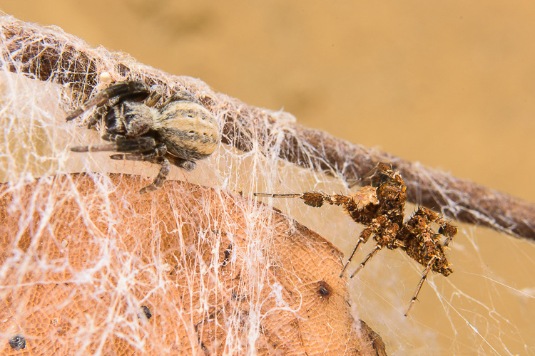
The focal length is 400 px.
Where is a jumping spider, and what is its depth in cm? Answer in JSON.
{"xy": [389, 221], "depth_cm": 2.4}
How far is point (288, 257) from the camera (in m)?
0.021
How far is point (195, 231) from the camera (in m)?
0.020
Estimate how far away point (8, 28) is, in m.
0.022
